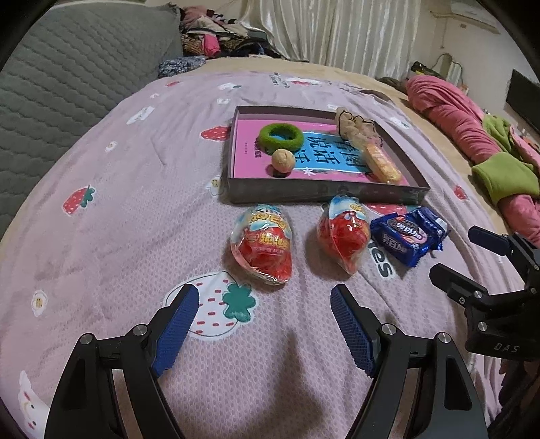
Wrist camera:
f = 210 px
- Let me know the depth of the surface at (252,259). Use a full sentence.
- The picture puts the surface at (252,259) at a depth of 6.3 inches.
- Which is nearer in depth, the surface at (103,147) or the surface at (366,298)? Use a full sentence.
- Between the surface at (103,147) and the surface at (366,298), the one closer to the camera is the surface at (366,298).
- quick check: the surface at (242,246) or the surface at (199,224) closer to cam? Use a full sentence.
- In the depth comparison of the surface at (242,246) and the surface at (199,224), the closer one is the surface at (242,246).
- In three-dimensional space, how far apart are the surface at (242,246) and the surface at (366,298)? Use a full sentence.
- Going straight from the surface at (242,246) to the surface at (366,298) covers 4.8 inches.
